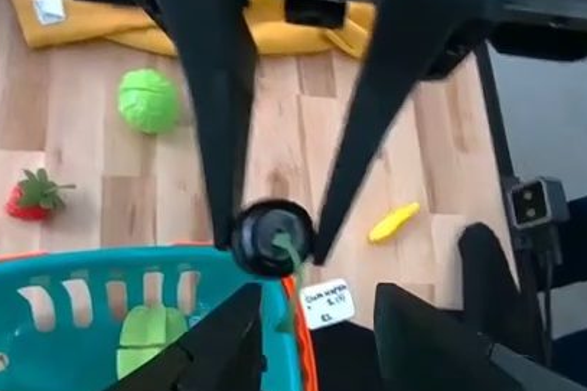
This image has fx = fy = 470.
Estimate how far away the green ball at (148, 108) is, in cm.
37.3
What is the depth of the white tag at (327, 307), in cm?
41.1
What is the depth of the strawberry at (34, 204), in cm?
34.0
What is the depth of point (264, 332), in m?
0.34
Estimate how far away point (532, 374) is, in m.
0.07
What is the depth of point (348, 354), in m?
0.40
